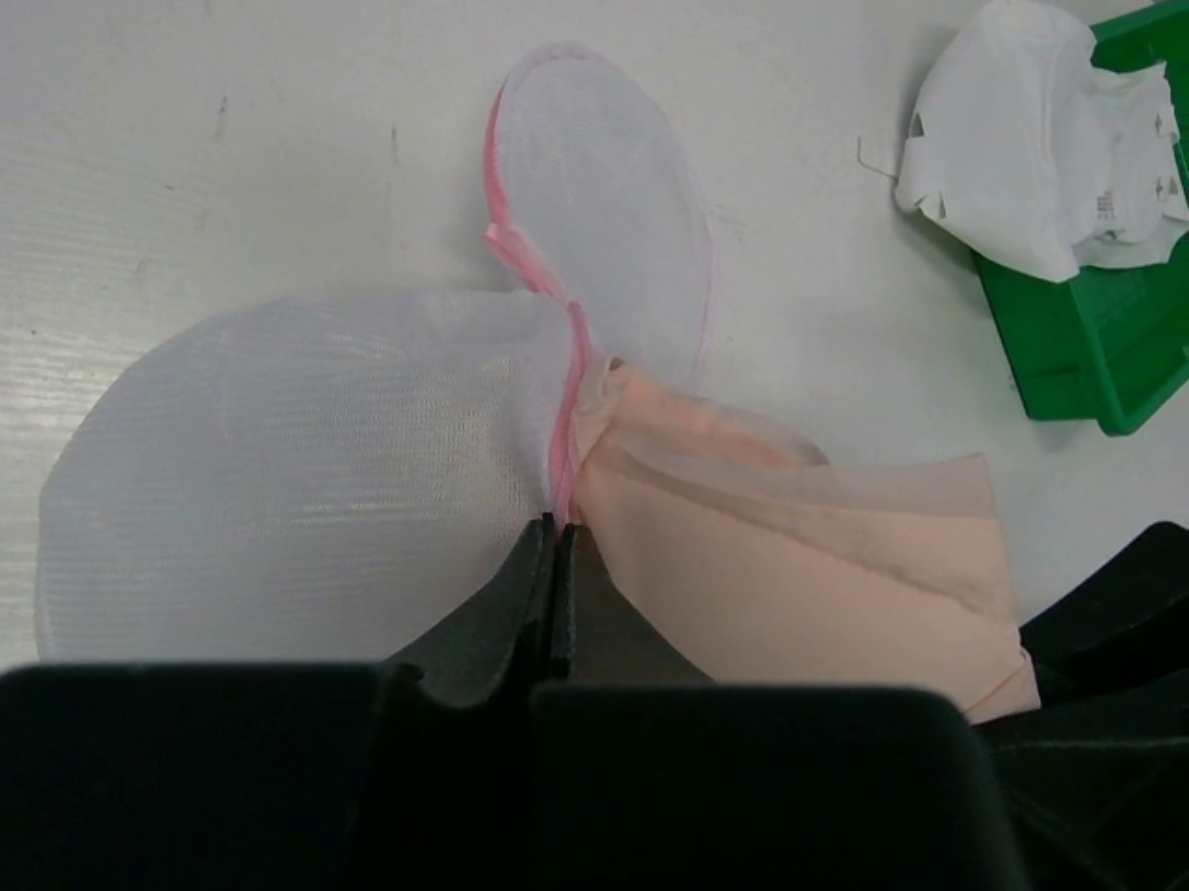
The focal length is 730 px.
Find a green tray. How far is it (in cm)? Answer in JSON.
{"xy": [1097, 344], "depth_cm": 44.4}
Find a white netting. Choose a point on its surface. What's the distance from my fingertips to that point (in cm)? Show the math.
Where the fingertips would meet: at (562, 536), depth ≈ 14.9 cm
White netting: at (591, 171), depth ≈ 33.7 cm
Forward = object depth - fingertip depth = 33.7 - 14.9 = 18.8 cm
Right of the fingertips ≈ 0.6 cm
Down from the fingertips ≈ -14.7 cm
Straight-line distance = sqrt(forward^2 + right^2 + down^2) = sqrt(18.8^2 + 0.6^2 + (-14.7)^2) = 23.9 cm
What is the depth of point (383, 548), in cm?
28.5
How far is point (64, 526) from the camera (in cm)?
23.8
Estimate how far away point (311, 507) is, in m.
0.27
